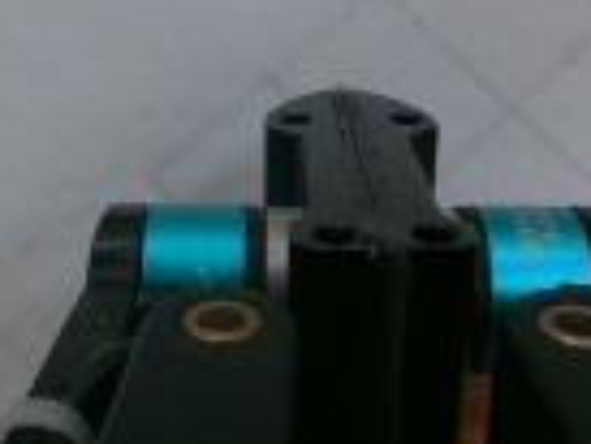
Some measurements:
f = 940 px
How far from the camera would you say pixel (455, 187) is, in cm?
11.7 centimeters from the camera.

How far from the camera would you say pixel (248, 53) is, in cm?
It's roughly 12.2 centimeters from the lens.

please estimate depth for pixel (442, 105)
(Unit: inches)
About 4.7 inches from the camera.

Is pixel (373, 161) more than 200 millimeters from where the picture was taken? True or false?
False.

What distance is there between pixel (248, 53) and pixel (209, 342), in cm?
Around 6.5 centimeters.

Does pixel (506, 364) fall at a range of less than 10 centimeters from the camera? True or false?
True.

